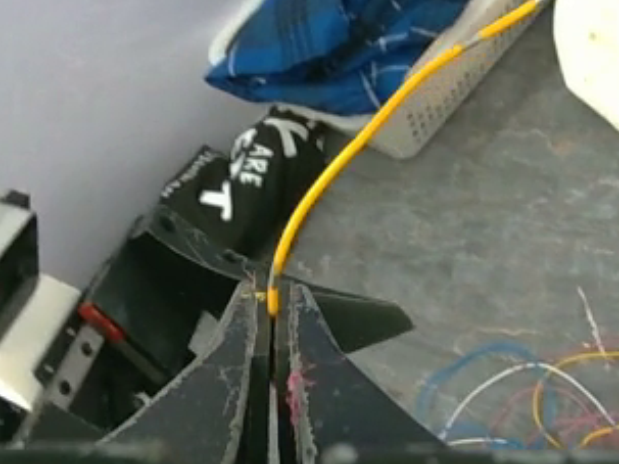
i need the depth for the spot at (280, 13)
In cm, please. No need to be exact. 64 cm.
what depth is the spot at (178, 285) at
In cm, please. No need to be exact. 35 cm.
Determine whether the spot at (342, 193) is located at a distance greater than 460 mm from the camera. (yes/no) Yes.
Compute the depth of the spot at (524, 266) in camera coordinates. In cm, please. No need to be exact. 63 cm.
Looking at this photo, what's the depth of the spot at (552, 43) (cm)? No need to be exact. 74 cm.
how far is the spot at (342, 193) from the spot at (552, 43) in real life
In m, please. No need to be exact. 0.24 m.
